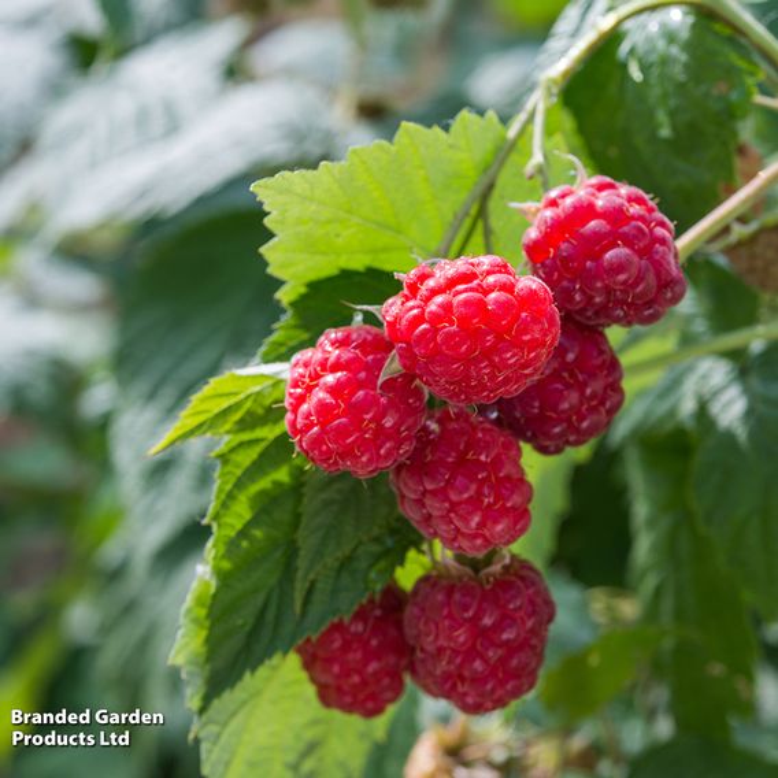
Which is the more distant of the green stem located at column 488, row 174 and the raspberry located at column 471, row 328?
The green stem.
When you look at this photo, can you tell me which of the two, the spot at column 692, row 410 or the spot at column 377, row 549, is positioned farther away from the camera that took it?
The spot at column 692, row 410.
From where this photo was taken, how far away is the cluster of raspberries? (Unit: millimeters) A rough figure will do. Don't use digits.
Two hundred twenty-six millimetres.
